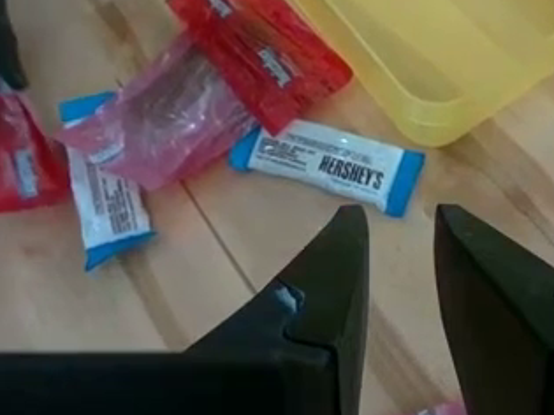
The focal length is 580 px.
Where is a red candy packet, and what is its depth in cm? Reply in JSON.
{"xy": [269, 55], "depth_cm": 29.5}
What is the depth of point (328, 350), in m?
0.058
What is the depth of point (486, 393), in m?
0.082
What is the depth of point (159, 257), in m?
0.272
